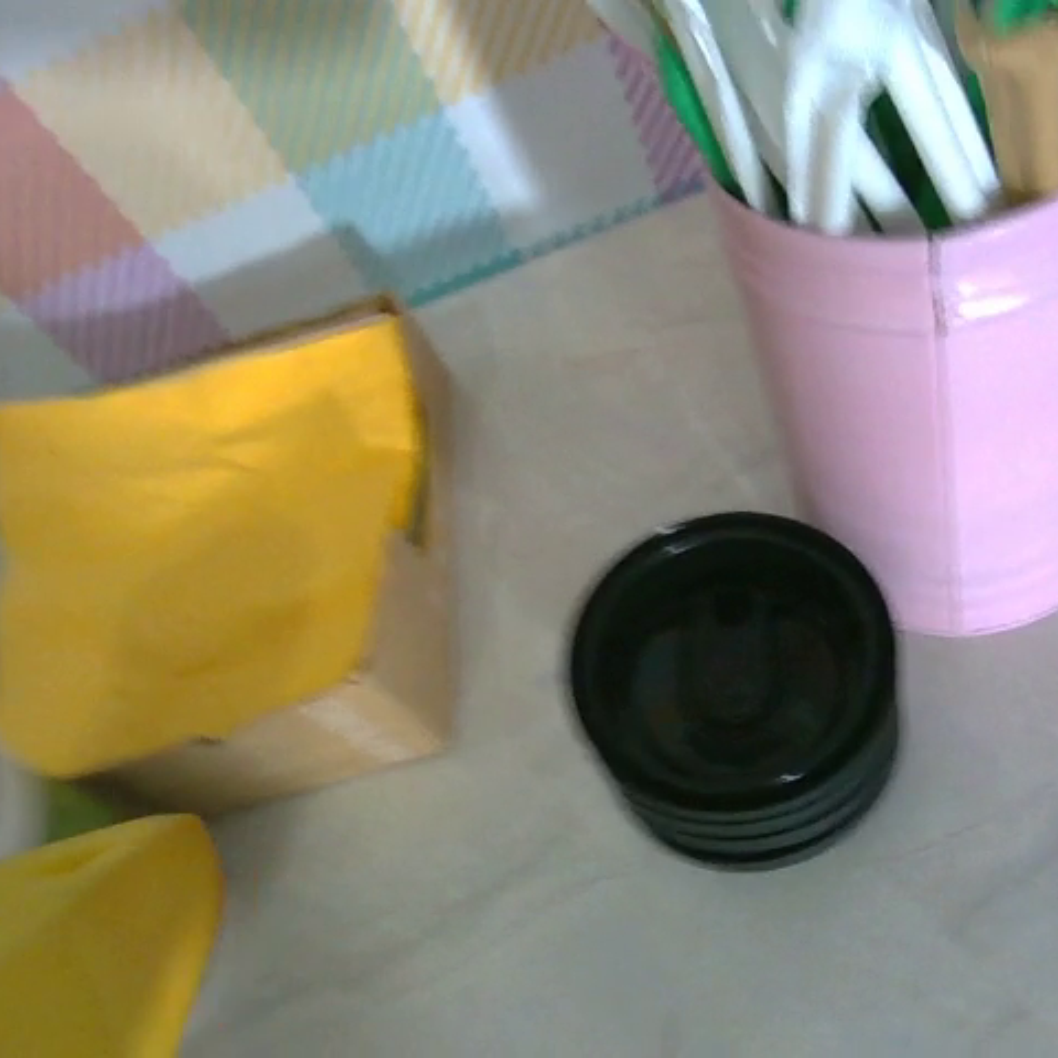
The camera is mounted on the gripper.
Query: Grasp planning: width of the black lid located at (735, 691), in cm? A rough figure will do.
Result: 9 centimetres
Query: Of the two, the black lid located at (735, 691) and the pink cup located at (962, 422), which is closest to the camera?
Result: The pink cup
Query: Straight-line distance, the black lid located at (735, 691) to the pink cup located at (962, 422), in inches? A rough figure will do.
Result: 4 inches
